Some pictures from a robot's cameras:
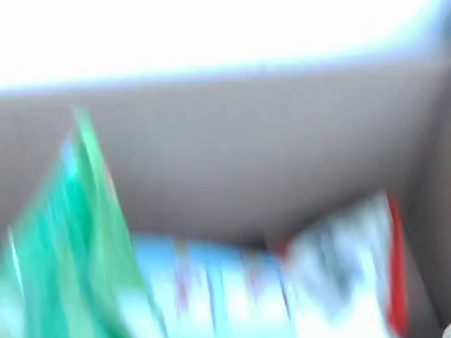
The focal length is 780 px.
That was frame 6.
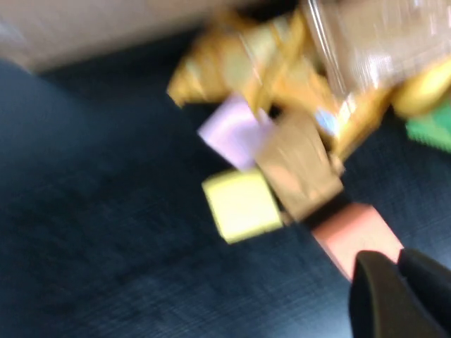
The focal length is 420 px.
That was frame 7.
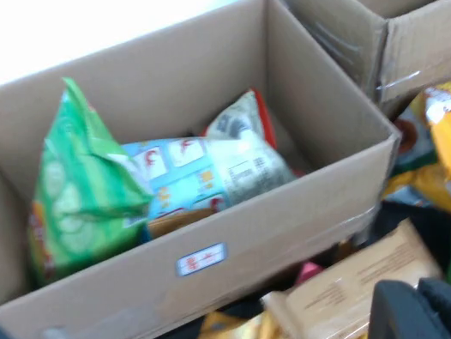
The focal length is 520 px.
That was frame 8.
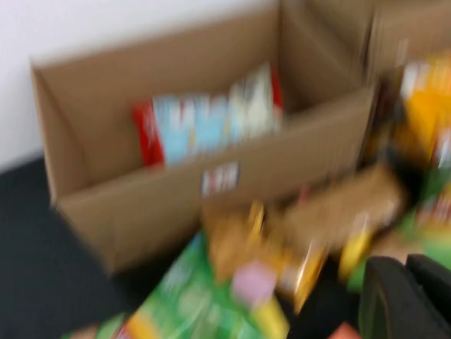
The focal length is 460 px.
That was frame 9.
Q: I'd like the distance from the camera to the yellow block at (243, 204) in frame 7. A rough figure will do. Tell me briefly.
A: 0.24 m, roughly.
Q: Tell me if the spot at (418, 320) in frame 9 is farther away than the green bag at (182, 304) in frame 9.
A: no
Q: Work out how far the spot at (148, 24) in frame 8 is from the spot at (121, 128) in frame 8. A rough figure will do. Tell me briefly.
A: Just about 0.11 m.
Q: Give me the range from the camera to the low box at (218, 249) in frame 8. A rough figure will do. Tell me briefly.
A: Around 0.38 m.
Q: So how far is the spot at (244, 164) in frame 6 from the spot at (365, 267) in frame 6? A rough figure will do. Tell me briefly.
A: Looks like 0.09 m.
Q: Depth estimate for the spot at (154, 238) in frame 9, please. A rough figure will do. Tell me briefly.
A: About 0.47 m.
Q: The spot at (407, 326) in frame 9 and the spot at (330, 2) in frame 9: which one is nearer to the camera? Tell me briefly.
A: That's the spot at (407, 326) in frame 9.
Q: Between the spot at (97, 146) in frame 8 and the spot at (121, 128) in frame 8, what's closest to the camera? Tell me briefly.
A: That would be the spot at (97, 146) in frame 8.
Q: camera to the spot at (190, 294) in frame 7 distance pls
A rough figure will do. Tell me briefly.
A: 0.27 m from the camera.
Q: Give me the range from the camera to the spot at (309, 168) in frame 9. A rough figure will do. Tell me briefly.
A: 0.50 m.
